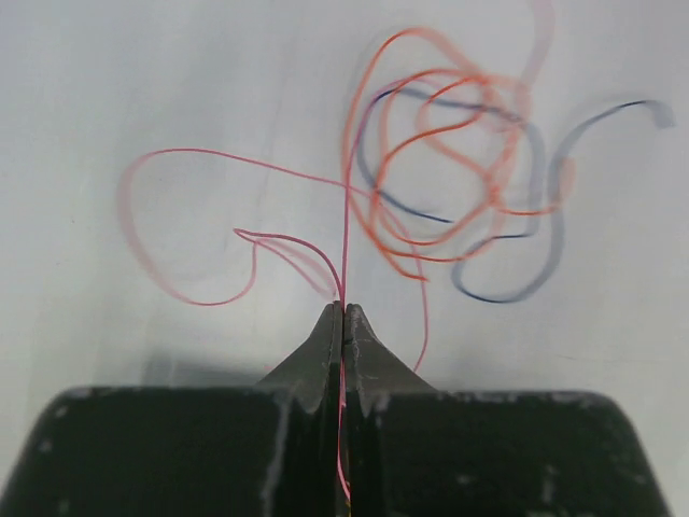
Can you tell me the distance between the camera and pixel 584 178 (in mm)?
324

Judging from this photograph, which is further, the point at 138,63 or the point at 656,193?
the point at 656,193

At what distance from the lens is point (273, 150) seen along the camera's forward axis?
0.862 ft

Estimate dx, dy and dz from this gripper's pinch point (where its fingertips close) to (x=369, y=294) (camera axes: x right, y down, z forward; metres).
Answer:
(0.017, 0.006, 0.156)

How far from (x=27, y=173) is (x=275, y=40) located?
160mm

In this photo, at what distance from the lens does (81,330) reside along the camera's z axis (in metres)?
0.26

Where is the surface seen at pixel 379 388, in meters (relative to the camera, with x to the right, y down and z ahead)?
(0.006, 0.024, 0.079)

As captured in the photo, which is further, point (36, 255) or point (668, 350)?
point (668, 350)

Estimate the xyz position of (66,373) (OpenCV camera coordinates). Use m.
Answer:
(-0.182, 0.072, 0.268)

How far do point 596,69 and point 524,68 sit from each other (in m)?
0.06

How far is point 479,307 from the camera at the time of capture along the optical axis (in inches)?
13.08

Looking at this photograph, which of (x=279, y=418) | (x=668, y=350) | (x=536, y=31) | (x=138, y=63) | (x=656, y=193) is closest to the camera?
(x=279, y=418)

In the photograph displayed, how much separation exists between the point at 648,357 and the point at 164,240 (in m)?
0.43

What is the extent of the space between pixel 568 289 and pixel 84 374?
36.9cm

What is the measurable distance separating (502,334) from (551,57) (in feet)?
0.69

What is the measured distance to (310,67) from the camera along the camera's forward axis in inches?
10.03

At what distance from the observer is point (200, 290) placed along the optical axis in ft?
0.90

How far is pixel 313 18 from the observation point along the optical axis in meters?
0.25

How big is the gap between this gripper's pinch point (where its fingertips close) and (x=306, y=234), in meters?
0.14

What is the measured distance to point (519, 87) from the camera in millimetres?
291

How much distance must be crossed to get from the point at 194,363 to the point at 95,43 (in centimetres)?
20.0

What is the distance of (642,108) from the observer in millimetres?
320

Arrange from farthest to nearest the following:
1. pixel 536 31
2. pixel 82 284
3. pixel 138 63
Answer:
1. pixel 536 31
2. pixel 82 284
3. pixel 138 63

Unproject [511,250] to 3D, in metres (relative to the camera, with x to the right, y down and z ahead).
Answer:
(0.127, -0.009, 0.325)

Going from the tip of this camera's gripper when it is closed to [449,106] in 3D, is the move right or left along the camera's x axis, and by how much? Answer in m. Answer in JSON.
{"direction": "right", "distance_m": 0.070}

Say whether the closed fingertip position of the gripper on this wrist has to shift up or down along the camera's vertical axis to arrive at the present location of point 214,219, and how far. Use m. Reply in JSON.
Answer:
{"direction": "up", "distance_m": 0.045}

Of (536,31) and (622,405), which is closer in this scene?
(536,31)
